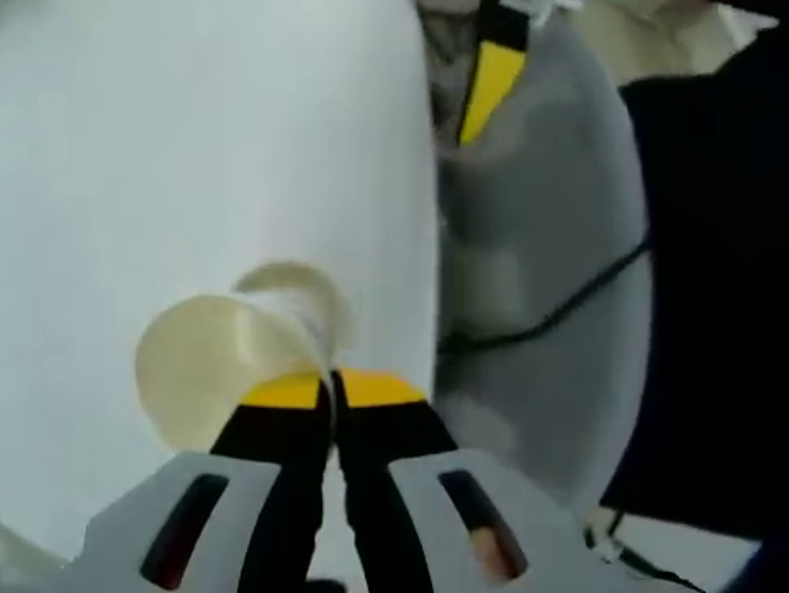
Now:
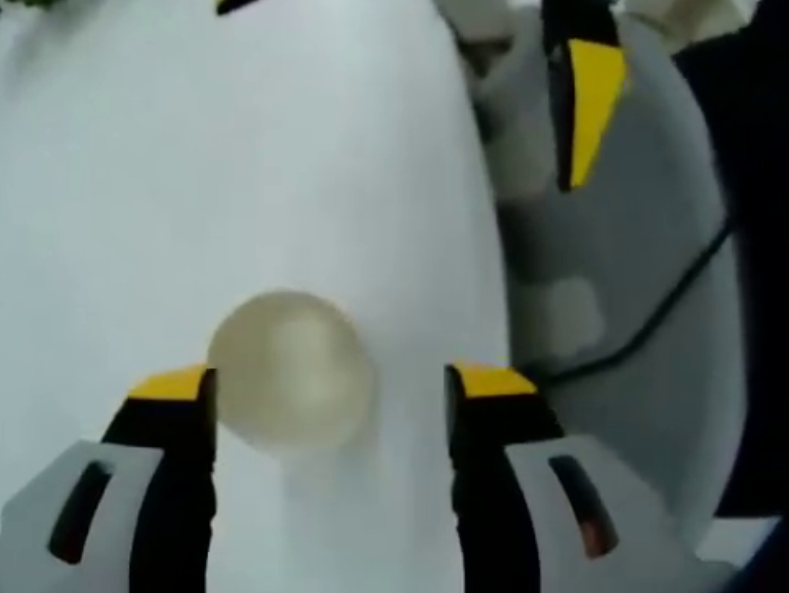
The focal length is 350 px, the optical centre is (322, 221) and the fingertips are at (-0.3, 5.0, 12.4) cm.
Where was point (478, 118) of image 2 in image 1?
[433, 101]
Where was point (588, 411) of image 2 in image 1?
[502, 379]
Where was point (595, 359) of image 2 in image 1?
[511, 333]
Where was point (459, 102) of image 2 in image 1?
[419, 83]
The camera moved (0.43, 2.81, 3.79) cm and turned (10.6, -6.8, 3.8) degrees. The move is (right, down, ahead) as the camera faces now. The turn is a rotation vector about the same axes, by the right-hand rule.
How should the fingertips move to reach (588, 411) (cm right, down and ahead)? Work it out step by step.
In image 1: (502, 379)
Lens distortion: too large to triangulate
Estimated depth ≈ 16.9 cm
Right of the camera ≈ 19.3 cm
Down from the camera ≈ 13.8 cm
Offset = (right, down, depth) - fingertips = (19.3, 13.8, 16.9) - (-0.3, 5.0, 12.4) = (19.6, 8.8, 4.5) cm
Would closing now pinch that exact spot? no
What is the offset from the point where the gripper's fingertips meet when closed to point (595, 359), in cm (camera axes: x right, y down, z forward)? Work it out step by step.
In image 1: (511, 333)
Lens distortion: too large to triangulate
Estimated depth ≈ 17.9 cm
Right of the camera ≈ 19.6 cm
Down from the camera ≈ 9.9 cm
Offset = (right, down, depth) - fingertips = (19.6, 9.9, 17.9) - (-0.3, 5.0, 12.4) = (19.9, 4.9, 5.5) cm
Would closing now pinch that exact spot? no
